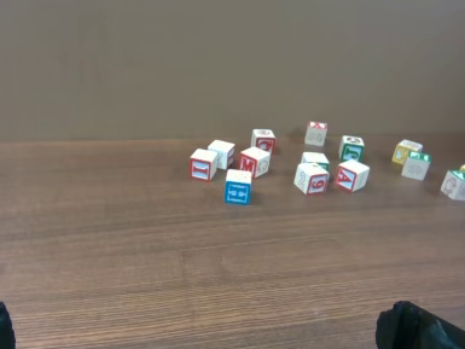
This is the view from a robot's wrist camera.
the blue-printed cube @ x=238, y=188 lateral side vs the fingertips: Right.
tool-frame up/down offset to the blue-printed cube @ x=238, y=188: Down by 13.6 cm.
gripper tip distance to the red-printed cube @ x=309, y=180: 42.5 cm.
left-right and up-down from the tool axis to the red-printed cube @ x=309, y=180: Right by 13.5 cm, down by 14.2 cm.
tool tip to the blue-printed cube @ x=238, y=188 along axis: 34.1 cm.
